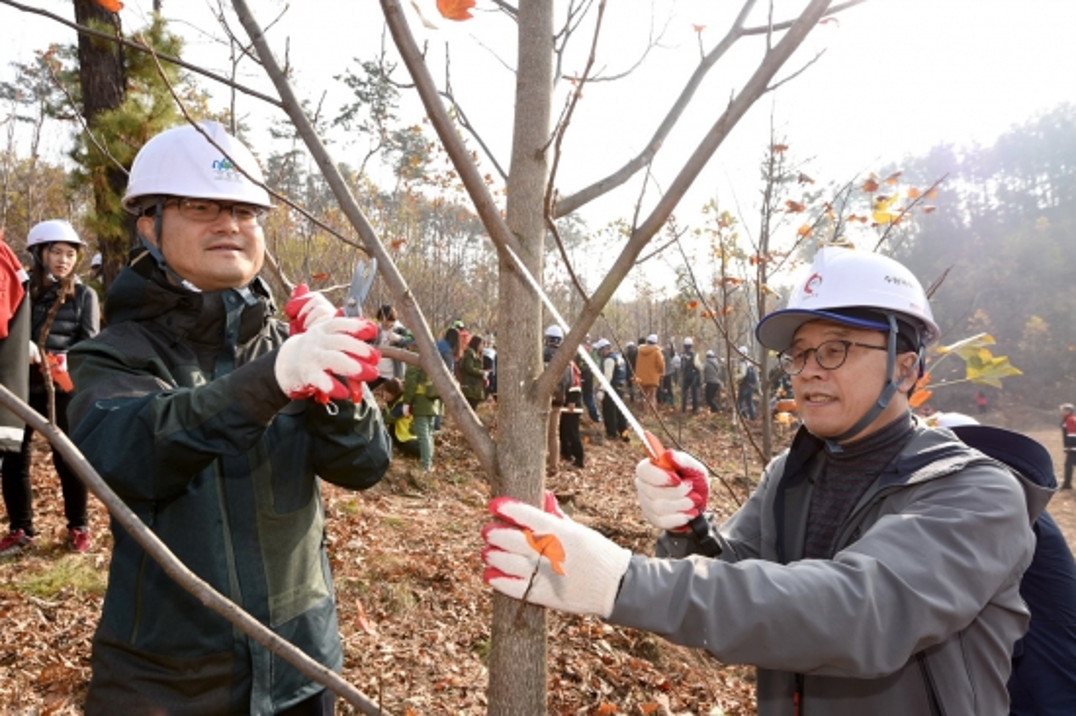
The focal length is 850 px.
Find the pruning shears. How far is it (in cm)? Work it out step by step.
Location: (355, 312)
Edges: (353, 402), (362, 259)
Apparent size = √((362 - 353)² + (402 - 259)²) = 143 px
True size ≈ 21.7 cm
Depth = focal length · true size / apparent size = 850 · 21.7 / 143 = 129.0 cm
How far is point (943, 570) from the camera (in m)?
1.020
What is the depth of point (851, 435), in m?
1.321
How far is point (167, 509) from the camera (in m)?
1.200
